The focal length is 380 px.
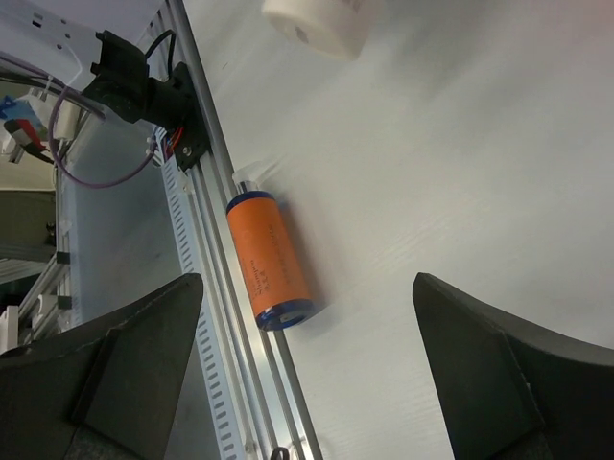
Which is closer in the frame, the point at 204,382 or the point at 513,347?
the point at 513,347

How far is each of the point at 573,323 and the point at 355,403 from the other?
0.582ft

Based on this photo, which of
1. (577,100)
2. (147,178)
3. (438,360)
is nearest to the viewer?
(438,360)

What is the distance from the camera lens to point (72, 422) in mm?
72

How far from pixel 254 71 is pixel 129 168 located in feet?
1.132

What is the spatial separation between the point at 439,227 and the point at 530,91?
4.66 inches

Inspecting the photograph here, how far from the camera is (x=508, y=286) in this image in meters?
0.261

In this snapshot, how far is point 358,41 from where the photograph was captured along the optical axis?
24.5 centimetres

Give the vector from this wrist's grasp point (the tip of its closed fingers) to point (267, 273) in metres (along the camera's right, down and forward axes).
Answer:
(-0.038, 0.017, 0.193)

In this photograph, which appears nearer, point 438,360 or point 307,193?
point 438,360

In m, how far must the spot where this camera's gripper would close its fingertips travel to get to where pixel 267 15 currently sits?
0.192

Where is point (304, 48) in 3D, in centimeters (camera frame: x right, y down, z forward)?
(-0.7, -21.9, 44.0)

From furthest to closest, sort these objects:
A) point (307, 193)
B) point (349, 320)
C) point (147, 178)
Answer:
point (147, 178) > point (307, 193) > point (349, 320)

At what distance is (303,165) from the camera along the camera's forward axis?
408 millimetres

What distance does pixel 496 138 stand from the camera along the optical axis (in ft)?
0.929

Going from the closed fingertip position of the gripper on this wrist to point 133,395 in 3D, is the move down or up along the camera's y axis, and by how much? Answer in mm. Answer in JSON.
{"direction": "down", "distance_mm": 22}

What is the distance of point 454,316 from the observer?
0.351 feet

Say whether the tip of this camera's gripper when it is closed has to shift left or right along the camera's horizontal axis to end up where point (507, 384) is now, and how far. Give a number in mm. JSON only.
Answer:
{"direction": "right", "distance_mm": 43}

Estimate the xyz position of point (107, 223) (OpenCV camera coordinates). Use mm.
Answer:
(-388, -20, 714)

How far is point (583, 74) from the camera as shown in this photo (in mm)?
253

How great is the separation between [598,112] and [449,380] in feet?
0.767

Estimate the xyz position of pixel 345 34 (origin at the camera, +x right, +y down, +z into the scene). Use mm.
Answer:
(22, -127, 236)

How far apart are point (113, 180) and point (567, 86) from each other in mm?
735

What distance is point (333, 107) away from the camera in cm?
39.4

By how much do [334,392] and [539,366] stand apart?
294 mm

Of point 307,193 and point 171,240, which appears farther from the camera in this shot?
point 171,240

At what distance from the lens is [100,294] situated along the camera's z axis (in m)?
0.680
